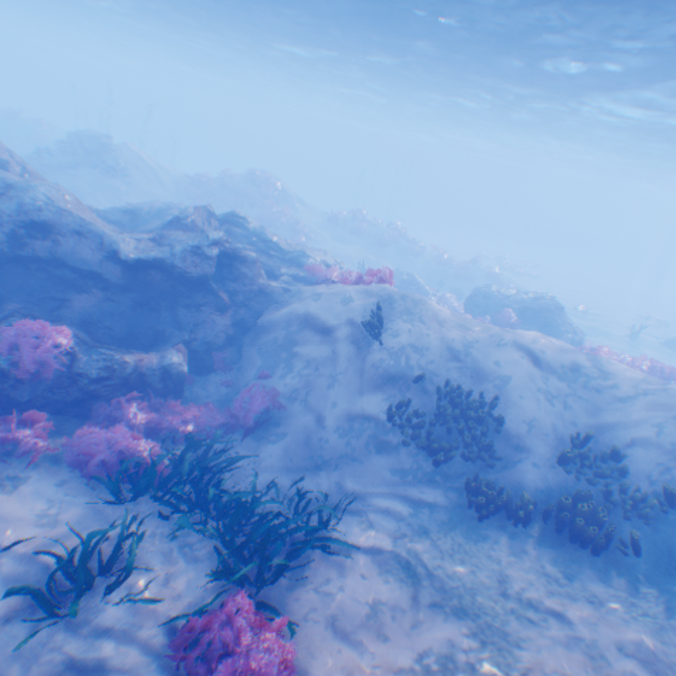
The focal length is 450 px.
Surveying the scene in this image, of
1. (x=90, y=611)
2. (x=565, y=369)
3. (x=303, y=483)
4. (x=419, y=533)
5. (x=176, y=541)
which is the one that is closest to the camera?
(x=90, y=611)

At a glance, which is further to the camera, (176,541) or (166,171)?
(166,171)

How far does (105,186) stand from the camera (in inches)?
1055

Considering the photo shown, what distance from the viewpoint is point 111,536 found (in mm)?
7729

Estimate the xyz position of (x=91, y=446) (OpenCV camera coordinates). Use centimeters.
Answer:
(-436, 192, 848)

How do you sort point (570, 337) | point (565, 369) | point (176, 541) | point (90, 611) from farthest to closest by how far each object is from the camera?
point (570, 337) → point (565, 369) → point (176, 541) → point (90, 611)

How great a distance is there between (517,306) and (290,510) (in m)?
16.1

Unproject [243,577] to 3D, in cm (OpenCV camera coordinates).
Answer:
(-145, 373, 737)

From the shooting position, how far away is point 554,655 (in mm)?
6238

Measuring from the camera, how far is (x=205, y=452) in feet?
32.6

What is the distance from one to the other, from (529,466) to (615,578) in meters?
2.66

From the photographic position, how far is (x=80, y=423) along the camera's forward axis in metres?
9.49

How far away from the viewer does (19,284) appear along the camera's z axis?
10.6m

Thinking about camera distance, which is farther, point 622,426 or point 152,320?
point 152,320

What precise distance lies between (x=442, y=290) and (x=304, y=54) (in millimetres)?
19238

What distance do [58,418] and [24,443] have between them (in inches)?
44.5

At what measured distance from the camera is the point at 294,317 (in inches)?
503

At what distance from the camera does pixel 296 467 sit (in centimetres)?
1035

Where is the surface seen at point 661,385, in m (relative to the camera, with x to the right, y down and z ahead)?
(7.85, 1.15, 10.59)

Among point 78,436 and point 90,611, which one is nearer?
point 90,611

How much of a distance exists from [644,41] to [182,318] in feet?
59.6

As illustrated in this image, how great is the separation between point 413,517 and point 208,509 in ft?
13.0

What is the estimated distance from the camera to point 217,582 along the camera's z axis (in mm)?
7313
